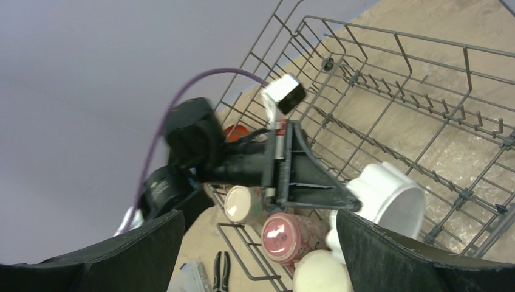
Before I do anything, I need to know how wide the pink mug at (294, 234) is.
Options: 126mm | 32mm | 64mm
126mm
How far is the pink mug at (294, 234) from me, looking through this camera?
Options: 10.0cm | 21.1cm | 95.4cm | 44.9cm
44.9cm
